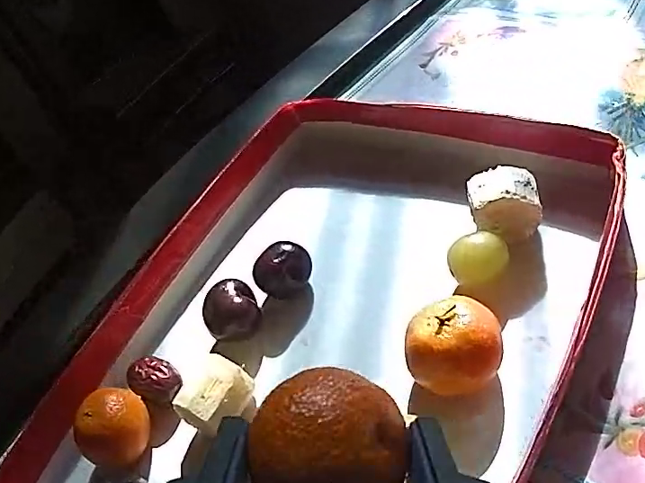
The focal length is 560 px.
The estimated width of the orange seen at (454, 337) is 1.3 inches.
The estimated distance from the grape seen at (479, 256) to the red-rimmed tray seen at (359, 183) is 4.0 inches.
